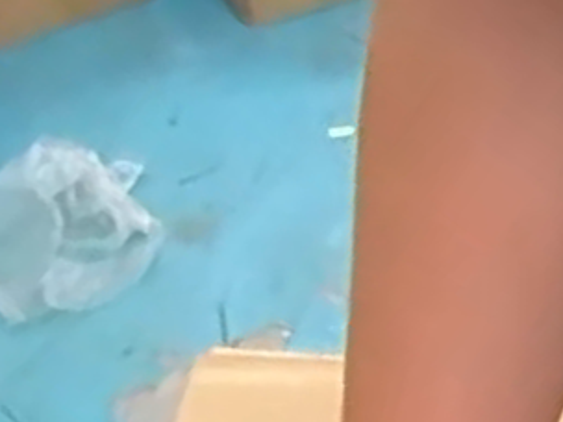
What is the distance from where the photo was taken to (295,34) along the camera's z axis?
2141 mm

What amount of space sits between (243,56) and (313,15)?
0.436ft

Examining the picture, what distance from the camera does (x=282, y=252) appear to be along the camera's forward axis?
73.75 inches

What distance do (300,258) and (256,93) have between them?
32.2 cm

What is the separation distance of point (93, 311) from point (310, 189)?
1.146ft

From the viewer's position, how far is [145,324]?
178.1 centimetres

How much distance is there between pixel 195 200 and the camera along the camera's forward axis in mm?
1934

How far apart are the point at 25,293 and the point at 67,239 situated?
3.63 inches

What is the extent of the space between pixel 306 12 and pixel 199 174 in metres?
0.357

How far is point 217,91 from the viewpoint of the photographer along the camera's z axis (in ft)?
6.797

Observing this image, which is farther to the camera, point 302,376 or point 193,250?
point 193,250

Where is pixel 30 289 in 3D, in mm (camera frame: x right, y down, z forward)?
(-318, 102, 1838)

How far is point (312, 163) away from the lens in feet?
6.436

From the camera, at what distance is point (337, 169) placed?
6.512 ft

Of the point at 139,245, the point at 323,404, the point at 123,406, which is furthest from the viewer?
the point at 139,245

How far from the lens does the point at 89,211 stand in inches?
75.15

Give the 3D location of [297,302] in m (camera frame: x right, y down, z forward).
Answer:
(0.021, 0.121, 1.817)

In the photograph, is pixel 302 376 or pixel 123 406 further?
pixel 123 406

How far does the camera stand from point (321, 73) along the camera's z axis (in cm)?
207.8

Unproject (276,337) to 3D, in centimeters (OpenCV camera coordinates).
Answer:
(-0.5, 16.3, 177.0)

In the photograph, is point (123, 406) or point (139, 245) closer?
point (123, 406)

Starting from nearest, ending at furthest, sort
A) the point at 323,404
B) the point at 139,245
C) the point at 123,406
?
the point at 323,404, the point at 123,406, the point at 139,245
